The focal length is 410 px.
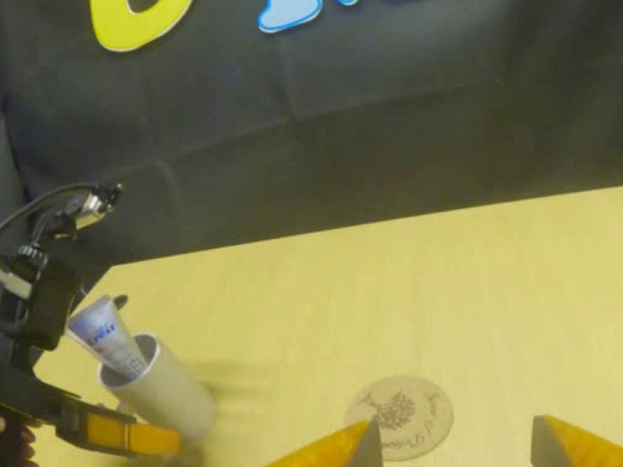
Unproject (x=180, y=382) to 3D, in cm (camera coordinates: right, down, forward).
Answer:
(-12.2, 13.5, 30.8)

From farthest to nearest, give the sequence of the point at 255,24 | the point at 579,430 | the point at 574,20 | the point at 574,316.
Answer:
the point at 255,24 > the point at 574,20 > the point at 574,316 > the point at 579,430

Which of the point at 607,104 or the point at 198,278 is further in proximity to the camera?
the point at 198,278

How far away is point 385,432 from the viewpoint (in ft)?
0.883

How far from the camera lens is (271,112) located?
64.9 cm

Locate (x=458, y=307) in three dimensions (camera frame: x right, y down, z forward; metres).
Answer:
(0.146, 0.086, 0.376)

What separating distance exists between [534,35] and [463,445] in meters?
0.564

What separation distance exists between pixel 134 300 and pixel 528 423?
2.025 ft

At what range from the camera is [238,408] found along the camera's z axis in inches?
13.46

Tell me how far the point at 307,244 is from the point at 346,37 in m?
0.362

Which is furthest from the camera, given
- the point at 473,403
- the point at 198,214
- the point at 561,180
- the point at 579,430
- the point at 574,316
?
the point at 198,214

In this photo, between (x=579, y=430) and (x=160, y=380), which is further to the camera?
(x=160, y=380)

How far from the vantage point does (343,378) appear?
0.339m

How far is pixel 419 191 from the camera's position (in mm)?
620

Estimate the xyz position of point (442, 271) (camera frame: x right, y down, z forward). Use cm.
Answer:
(15.1, 5.1, 44.1)

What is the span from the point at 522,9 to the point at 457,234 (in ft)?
1.241

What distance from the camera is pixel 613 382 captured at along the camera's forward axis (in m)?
0.223

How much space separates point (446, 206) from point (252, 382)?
0.431 metres

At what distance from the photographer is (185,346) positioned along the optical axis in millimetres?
467

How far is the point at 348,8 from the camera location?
1.690 ft

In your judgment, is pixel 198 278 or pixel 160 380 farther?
pixel 198 278

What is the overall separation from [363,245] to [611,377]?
0.383m

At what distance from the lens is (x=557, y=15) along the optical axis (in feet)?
1.305
